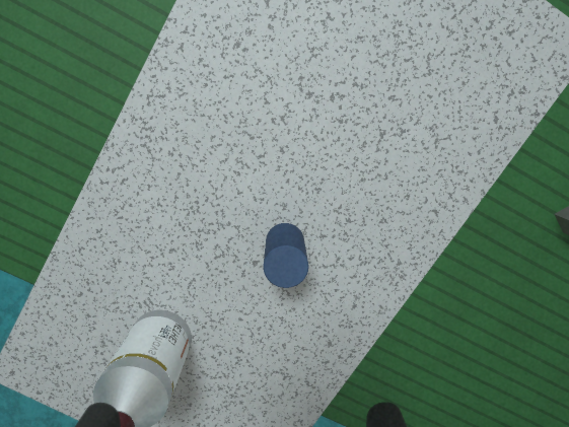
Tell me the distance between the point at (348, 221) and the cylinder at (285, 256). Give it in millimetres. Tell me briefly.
Just about 104 mm.
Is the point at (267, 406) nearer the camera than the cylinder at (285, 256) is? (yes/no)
No
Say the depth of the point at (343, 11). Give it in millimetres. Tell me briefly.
Close to 406 mm.
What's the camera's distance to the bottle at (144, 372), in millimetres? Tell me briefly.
383 mm or so.
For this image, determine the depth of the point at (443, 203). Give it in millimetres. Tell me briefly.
457 mm from the camera.
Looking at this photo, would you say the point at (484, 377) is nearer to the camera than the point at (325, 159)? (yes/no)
No
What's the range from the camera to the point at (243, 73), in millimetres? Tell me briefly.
It's about 420 mm away.
